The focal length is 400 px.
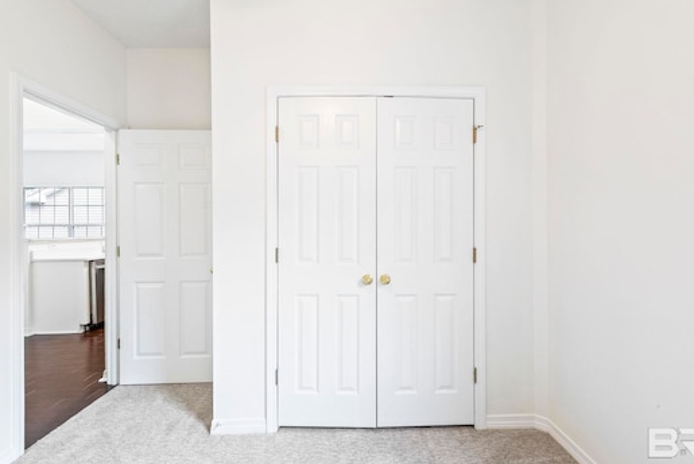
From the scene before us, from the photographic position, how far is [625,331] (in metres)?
1.79

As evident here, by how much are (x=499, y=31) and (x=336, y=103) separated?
1.10 metres

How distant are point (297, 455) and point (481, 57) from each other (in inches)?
101

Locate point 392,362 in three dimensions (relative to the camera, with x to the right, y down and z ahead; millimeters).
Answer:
(283, 802, 2486)

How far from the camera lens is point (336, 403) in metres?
2.49

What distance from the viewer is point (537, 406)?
2497 millimetres

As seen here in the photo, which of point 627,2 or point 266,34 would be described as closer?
point 627,2

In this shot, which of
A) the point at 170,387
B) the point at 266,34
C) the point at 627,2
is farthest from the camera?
the point at 170,387

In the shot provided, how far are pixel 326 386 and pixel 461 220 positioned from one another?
51.9 inches

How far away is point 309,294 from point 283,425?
0.82 m

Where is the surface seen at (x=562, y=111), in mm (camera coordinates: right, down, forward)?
(1228, -687, 2271)

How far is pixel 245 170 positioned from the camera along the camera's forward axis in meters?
2.45

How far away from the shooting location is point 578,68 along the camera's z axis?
2117 millimetres

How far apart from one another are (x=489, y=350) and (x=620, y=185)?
1.22 meters

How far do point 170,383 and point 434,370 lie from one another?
213 cm

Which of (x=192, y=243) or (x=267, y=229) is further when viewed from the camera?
(x=192, y=243)

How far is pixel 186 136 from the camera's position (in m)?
3.21

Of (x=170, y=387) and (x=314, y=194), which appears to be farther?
(x=170, y=387)

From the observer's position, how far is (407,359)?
8.17 ft

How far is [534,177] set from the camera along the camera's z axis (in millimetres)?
2481

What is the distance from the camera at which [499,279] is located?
2.49 metres

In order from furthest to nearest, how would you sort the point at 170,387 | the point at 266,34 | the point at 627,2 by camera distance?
the point at 170,387
the point at 266,34
the point at 627,2

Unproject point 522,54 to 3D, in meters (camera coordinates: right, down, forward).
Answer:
(1.09, -1.10, 2.47)
